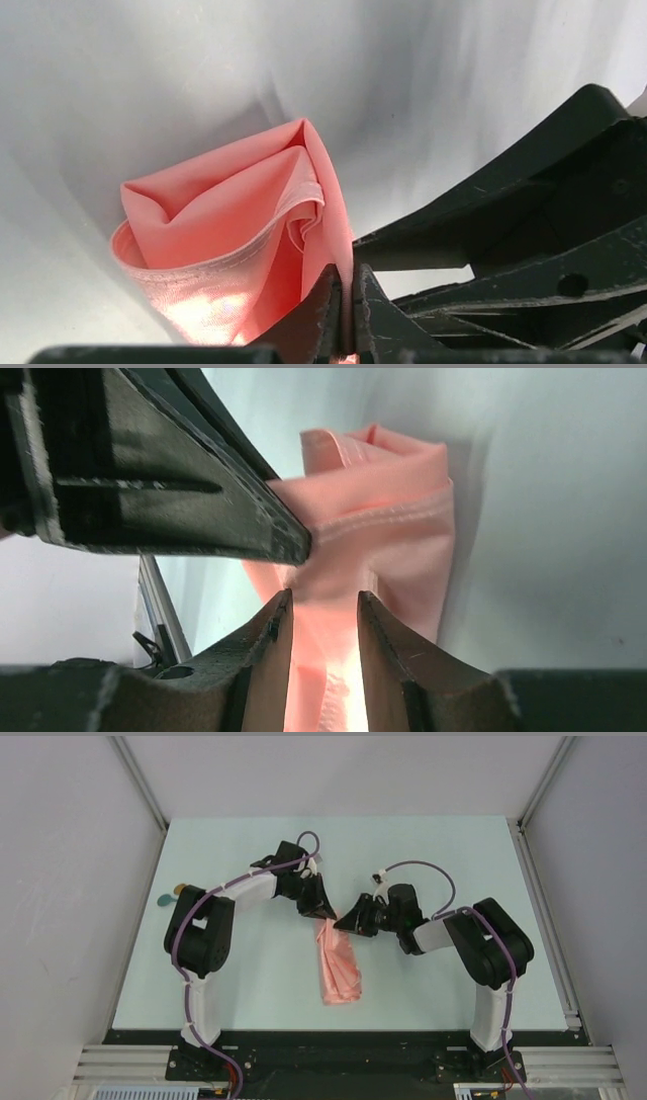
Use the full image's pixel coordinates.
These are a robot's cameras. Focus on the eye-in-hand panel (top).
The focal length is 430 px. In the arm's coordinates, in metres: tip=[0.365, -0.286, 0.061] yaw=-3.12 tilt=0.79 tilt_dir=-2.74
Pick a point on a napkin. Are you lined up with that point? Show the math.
Napkin: at (216, 241)
Going straight down, the gripper lands at: (313, 249)
Gap right in the image: about -0.032 m
Gap up in the image: about 0.017 m
Image right, in the arm's axes = (cos(yaw), sin(yaw)) = (cos(-3.12), sin(-3.12)) = (-1.000, -0.022)
Image up, in the arm's axes = (-sin(yaw), cos(yaw)) = (0.022, -1.000)
Move = gap right * image right + gap up * image up = -0.032 * (-1.000, -0.022) + 0.017 * (0.022, -1.000) = (0.032, -0.016) m
Target = tip + move = (0.365, -0.286) + (0.032, -0.016) = (0.397, -0.302) m
Distance to move = sqrt(0.032^2 + (-0.016)^2) = 0.036 m
Lined up (within 0.02 m)? 0.036 >= 0.02, so no
